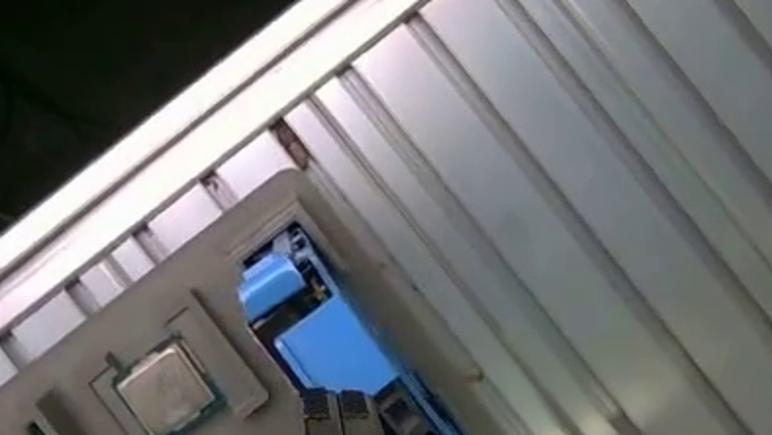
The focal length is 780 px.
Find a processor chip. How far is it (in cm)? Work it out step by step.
Pixel: (169, 394)
Edge pixels: (143, 358), (188, 425)
Apparent size = sqrt((188 - 143)^2 + (425 - 358)^2) = 81 px
True size: about 3.5 cm
Depth = focal length * true size / apparent size = 780 * 3.5 / 81 = 33.7 cm
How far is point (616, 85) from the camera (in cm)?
35.8
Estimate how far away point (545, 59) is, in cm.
36.1
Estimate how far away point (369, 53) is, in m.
0.359
